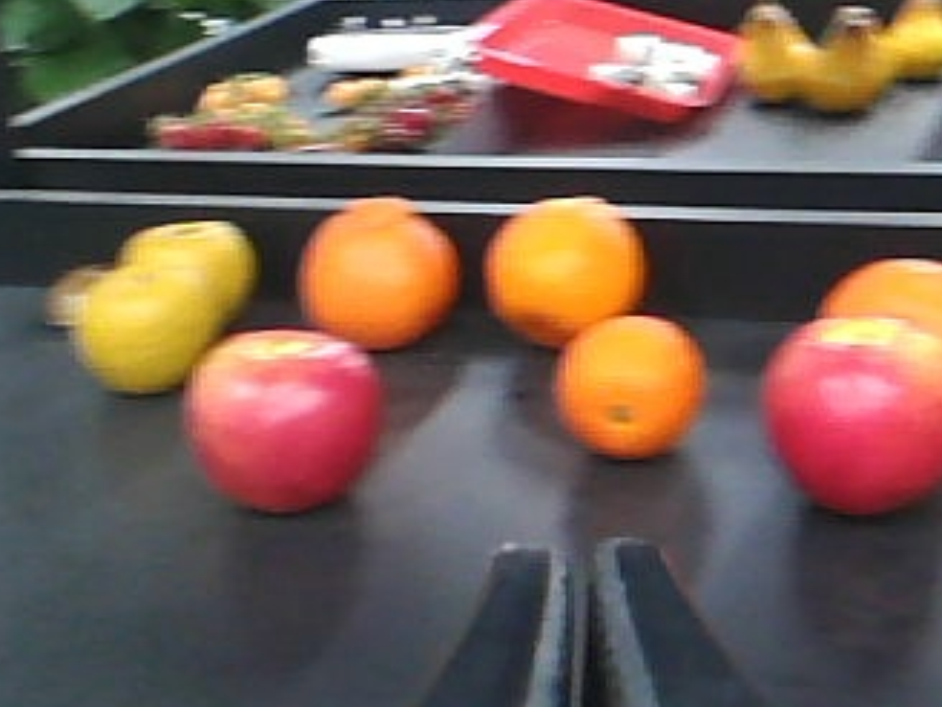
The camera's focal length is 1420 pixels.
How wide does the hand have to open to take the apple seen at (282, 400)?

9.5 centimetres

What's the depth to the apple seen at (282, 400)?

68.6 centimetres

